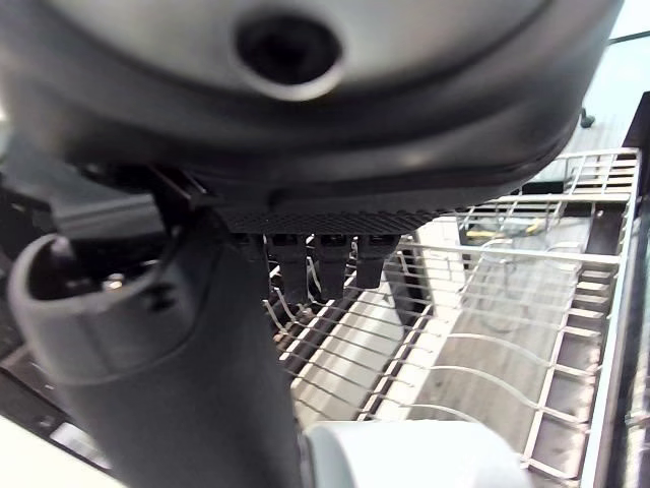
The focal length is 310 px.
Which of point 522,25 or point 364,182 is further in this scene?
point 364,182

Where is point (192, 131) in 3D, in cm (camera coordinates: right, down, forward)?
(-2.1, -2.0, 4.9)

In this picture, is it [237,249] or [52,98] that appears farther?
[237,249]

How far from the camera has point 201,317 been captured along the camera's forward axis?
0.177 feet

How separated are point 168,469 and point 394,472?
0.06 m

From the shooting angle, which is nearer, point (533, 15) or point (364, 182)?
point (533, 15)

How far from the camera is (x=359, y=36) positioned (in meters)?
0.04

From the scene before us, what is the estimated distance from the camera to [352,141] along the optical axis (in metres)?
0.05

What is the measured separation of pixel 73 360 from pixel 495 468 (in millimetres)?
118

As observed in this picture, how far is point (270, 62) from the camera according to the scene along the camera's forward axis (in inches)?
1.73

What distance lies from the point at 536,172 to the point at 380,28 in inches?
1.84

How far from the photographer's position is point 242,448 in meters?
0.07

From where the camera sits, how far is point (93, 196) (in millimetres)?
51

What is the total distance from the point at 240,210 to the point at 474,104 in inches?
1.99

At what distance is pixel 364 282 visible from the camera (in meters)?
0.17

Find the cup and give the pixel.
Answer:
[406, 458]

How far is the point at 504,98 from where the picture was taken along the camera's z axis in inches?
1.91

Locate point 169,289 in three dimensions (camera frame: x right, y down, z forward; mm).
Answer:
(-25, 6, 50)
